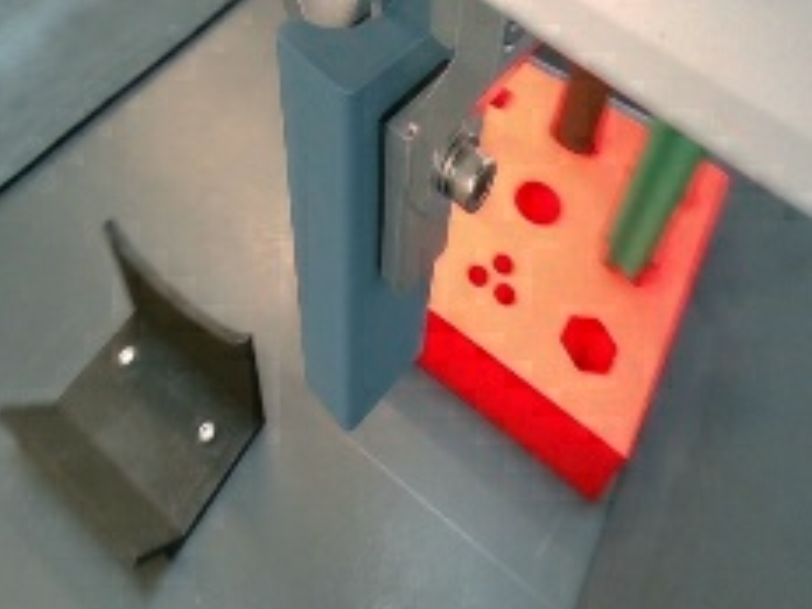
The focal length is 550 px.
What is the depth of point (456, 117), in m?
0.116
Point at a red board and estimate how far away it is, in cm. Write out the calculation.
Pixel: (530, 323)
Opposite edges: (504, 427), (620, 112)
Size in pixels = sqrt((620 - 504)^2 + (427 - 112)^2) = 336 px
True size ≈ 23.4 cm
Depth = focal length * true size / size in pixels = 550 * 23.4 / 336 = 38.3 cm
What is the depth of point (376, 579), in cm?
32.5
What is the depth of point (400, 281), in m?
0.143
